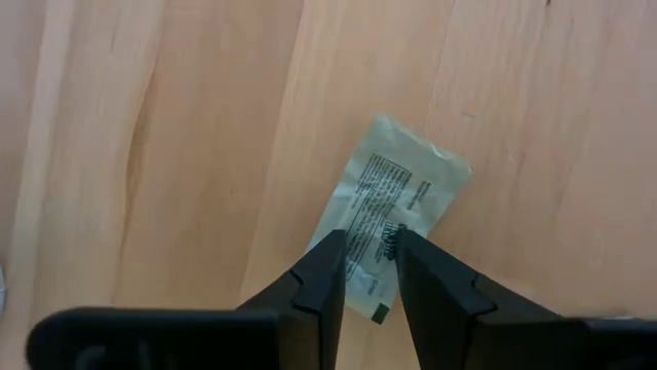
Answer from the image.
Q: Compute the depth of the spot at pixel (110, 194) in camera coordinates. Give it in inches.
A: Roughly 4.6 in from the viewpoint.
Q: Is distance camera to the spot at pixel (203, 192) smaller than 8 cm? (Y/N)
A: N
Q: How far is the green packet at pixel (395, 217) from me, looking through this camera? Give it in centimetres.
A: About 10.4 cm from the camera.
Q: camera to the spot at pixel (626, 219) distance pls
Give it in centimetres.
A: Depth: 9.9 cm.
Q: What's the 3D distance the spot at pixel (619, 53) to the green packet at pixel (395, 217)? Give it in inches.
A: The distance is about 3.2 in.
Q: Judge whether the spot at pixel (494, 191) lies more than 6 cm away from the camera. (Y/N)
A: Y
